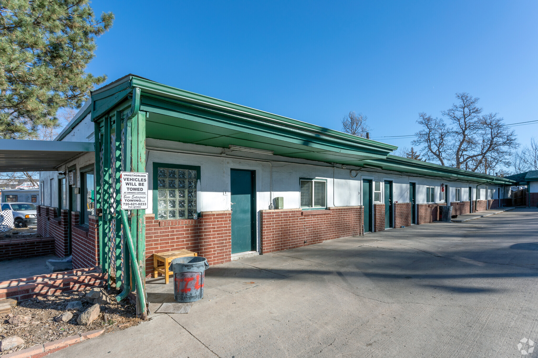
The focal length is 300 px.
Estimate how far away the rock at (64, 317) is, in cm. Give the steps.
Edges: (56, 321), (72, 313)
Physical size ≈ 24.9 cm
Size in pixels = sqrt((72 - 56)^2 + (321 - 313)^2) = 18 px
Depth = focal length * physical size / size in pixels = 300 * 24.9 / 18 = 415.0 cm
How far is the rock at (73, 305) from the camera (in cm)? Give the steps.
Edges: (65, 308), (82, 305)
Physical size ≈ 26.4 cm
Size in pixels = sqrt((82 - 65)^2 + (308 - 305)^2) = 17 px
Depth = focal length * physical size / size in pixels = 300 * 26.4 / 17 = 465.9 cm
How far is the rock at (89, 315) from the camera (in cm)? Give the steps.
Edges: (78, 323), (99, 305)
Physical size ≈ 38.9 cm
Size in pixels = sqrt((99 - 78)^2 + (323 - 305)^2) = 28 px
Depth = focal length * physical size / size in pixels = 300 * 38.9 / 28 = 416.8 cm
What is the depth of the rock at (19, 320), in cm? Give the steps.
Edges: (7, 320), (31, 317)
Physical size ≈ 32.9 cm
Size in pixels = sqrt((31 - 7)^2 + (320 - 317)^2) = 24 px
Depth = focal length * physical size / size in pixels = 300 * 32.9 / 24 = 411.2 cm
